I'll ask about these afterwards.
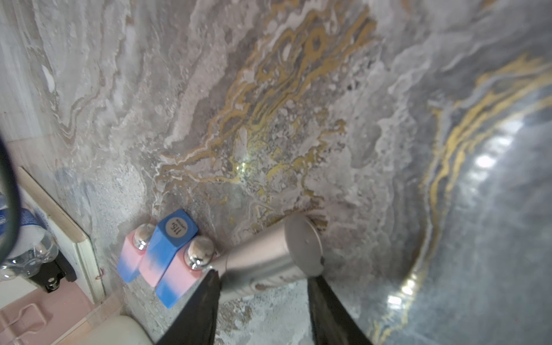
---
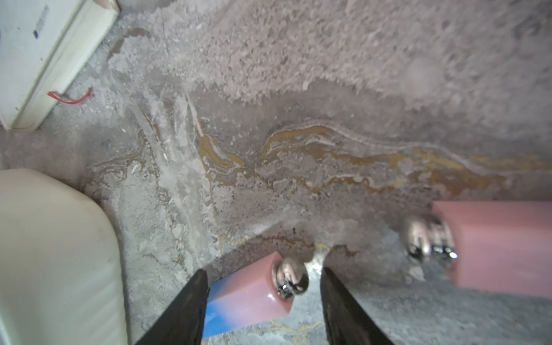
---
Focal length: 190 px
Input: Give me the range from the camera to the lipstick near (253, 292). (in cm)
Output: 9.0 centimeters
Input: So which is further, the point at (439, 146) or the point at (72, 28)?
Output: the point at (72, 28)
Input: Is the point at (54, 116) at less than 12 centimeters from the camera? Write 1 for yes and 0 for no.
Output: 0
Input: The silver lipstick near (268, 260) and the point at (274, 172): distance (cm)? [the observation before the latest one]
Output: 3.5 centimeters
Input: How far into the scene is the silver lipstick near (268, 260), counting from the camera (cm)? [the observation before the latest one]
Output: 7.9 centimeters
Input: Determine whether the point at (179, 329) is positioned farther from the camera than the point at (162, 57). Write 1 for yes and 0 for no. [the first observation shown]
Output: 0
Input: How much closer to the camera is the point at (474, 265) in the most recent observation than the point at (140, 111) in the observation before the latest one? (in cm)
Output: 6.7 centimeters
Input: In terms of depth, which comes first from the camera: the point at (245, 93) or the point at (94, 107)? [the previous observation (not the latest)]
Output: the point at (245, 93)
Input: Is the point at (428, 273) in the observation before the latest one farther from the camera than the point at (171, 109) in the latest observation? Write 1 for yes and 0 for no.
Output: 0
